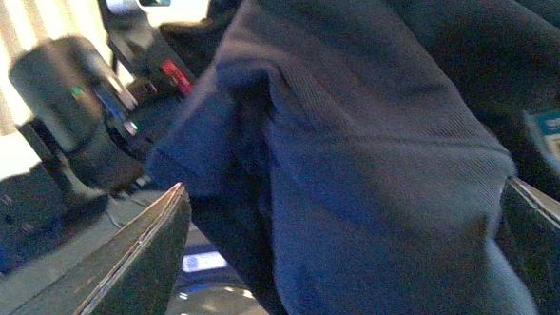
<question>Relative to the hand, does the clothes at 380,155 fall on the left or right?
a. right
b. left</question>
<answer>a</answer>
